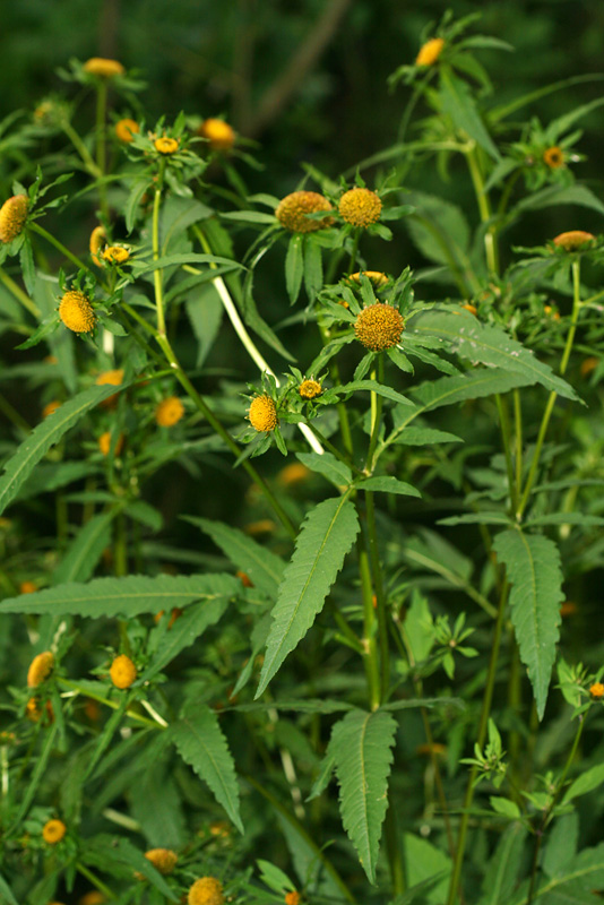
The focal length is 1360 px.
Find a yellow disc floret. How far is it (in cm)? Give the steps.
Location: (300, 210)
Endpoints: (275, 213), (330, 209)
Size in the image = √((330 − 275)² + (213 − 209)²) = 55 px
Real size ≈ 1.8 cm
Depth = focal length × real size ÷ size in the image = 1360 × 1.8 ÷ 55 = 44.5 cm
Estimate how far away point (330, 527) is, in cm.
40.4
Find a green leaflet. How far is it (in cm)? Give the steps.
Location: (308, 578)
Endpoints: (258, 696), (344, 497)
Size in the image = √((344 − 258)² + (696 − 497)²) = 217 px
Real size ≈ 6.2 cm
Depth = focal length × real size ÷ size in the image = 1360 × 6.2 ÷ 217 = 38.9 cm
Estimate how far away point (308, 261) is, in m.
0.448
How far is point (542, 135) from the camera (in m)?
0.535
